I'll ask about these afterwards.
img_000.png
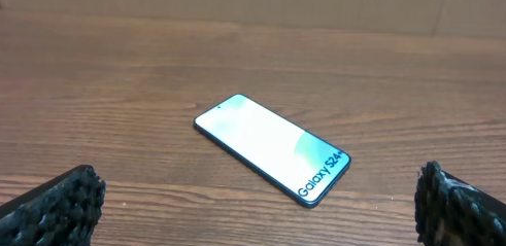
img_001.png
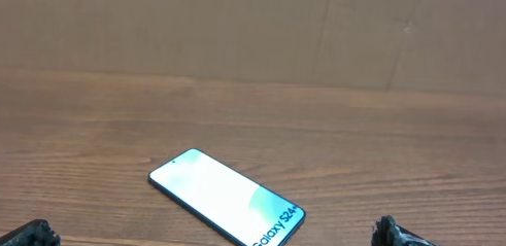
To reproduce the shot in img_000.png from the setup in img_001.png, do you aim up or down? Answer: down
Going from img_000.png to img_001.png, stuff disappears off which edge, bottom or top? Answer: bottom
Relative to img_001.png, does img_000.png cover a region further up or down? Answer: down
